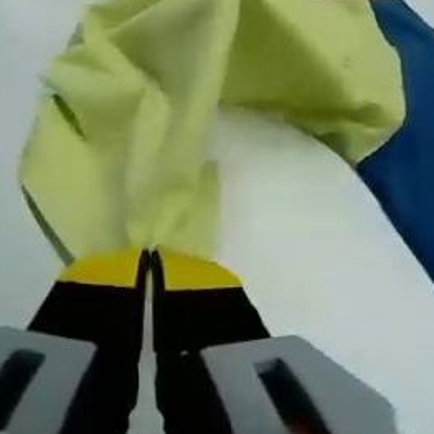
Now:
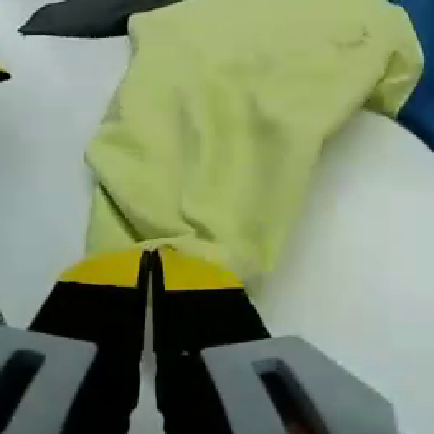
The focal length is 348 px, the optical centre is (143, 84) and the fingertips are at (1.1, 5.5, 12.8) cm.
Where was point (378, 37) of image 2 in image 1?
[362, 72]
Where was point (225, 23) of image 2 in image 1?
[207, 10]
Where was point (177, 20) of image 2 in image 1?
out of view
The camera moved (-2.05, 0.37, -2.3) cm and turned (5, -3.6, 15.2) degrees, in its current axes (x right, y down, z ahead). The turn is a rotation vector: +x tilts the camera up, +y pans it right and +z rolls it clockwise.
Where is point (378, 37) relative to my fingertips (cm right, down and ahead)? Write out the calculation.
Same point in image 1: (362, 72)
Lens distortion: too large to triangulate
Depth by eye ≈ 21.2 cm
Right of the camera ≈ 17.3 cm
Down from the camera ≈ -3.5 cm
From the fingertips = (right, down, depth) - fingertips = (17.3, -3.5, 21.2) - (1.1, 5.5, 12.8) = (16.2, -9.0, 8.4) cm
Between the fingers? no
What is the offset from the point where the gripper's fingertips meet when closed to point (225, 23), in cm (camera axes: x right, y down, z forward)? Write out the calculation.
Same point in image 1: (207, 10)
Lens distortion: too large to triangulate
Depth by eye ≈ 31.9 cm
Right of the camera ≈ 7.8 cm
Down from the camera ≈ -5.7 cm
From the fingertips = (right, down, depth) - fingertips = (7.8, -5.7, 31.9) - (1.1, 5.5, 12.8) = (6.7, -11.2, 19.1) cm
Between the fingers? no
